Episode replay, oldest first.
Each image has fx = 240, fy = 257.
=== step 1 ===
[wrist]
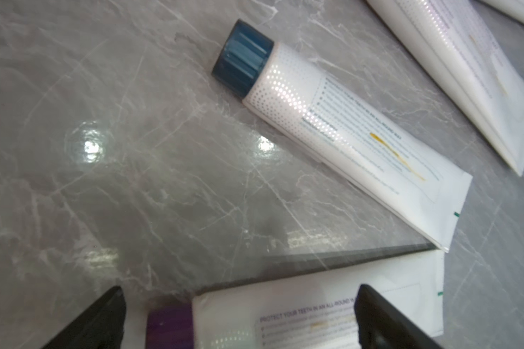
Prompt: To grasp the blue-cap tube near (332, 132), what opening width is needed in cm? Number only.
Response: 3.4

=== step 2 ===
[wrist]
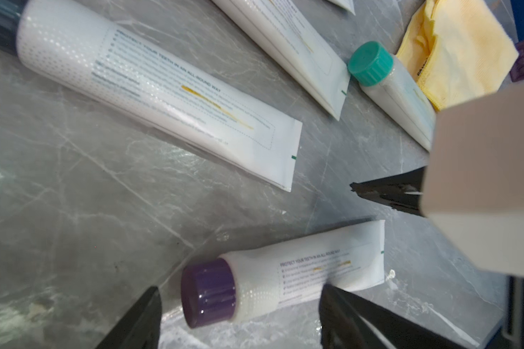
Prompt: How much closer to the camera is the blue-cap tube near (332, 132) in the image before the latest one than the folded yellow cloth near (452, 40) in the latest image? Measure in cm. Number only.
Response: 16.7

